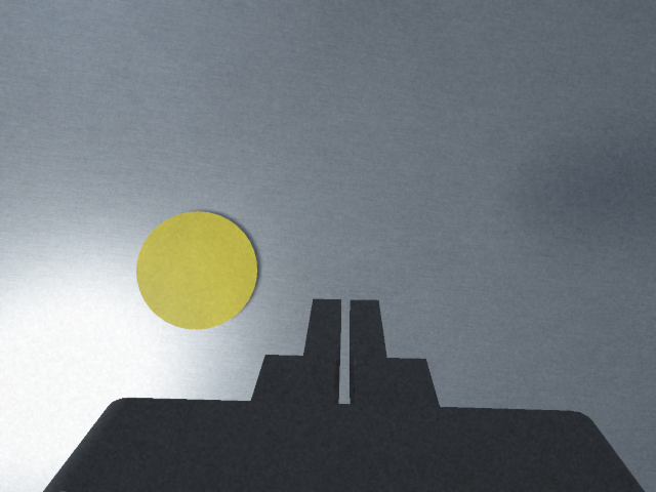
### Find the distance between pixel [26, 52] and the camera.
Around 32.8 centimeters.

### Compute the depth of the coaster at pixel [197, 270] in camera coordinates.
Around 32.8 centimeters.

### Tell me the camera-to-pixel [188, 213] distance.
Around 32.9 centimeters.

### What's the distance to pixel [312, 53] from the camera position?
Around 34.8 centimeters.

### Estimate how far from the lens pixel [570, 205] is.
Around 36.2 centimeters.

